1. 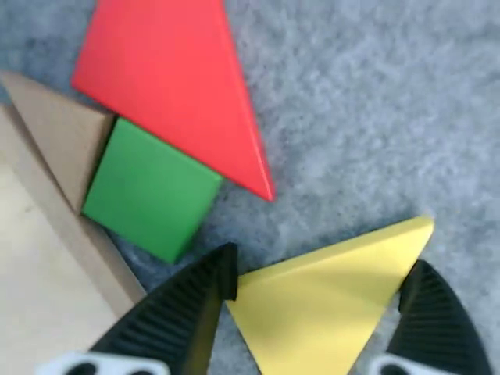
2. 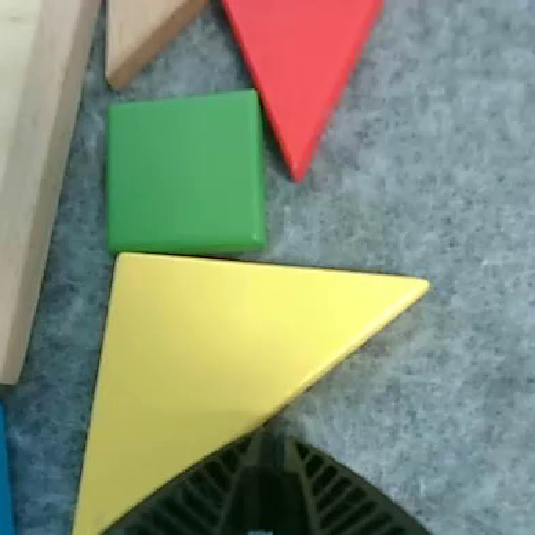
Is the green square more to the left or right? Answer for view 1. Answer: left
